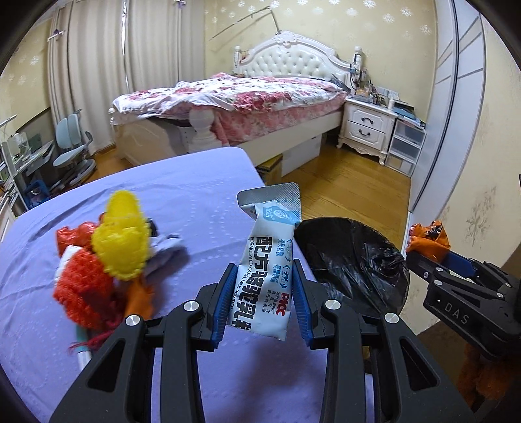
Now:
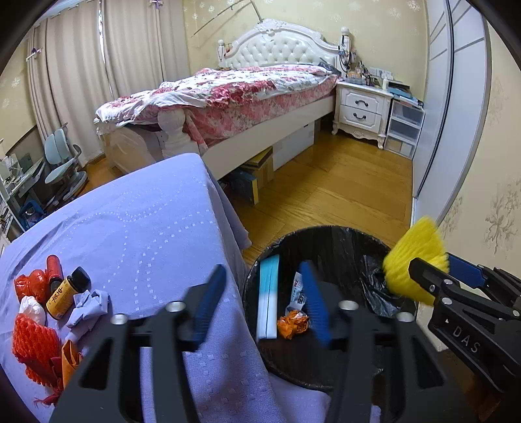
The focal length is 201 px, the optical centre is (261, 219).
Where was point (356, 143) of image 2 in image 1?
[358, 158]
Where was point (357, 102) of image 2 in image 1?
[363, 120]
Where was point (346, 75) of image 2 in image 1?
[355, 93]
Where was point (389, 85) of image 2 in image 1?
[395, 105]
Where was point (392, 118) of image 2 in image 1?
[395, 136]
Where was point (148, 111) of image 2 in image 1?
[180, 107]
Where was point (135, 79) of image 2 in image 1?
[152, 75]
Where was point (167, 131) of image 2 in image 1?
[196, 128]
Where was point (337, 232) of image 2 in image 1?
[345, 222]
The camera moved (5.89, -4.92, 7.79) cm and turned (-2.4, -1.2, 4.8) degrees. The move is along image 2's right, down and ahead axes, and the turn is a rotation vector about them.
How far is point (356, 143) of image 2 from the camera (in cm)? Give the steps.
Same point in image 1: (358, 158)
Lens distortion: too large to triangulate
Depth by eye ≈ 164.5 cm
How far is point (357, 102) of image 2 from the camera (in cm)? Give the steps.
Same point in image 1: (363, 120)
Lens distortion: too large to triangulate
Depth by eye ≈ 142.9 cm
